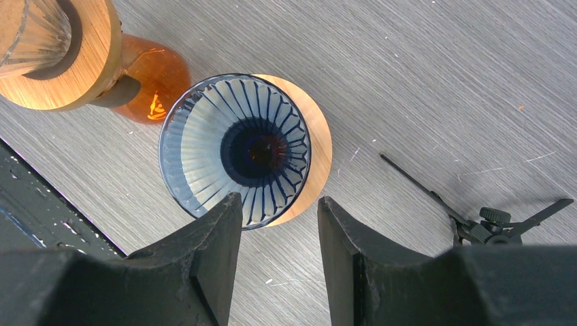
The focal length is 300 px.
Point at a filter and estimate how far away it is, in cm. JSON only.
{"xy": [235, 144], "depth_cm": 23.7}
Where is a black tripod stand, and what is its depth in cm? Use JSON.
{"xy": [495, 231], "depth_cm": 24.3}
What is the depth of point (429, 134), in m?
0.31
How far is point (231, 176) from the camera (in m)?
0.23
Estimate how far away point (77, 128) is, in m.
0.35
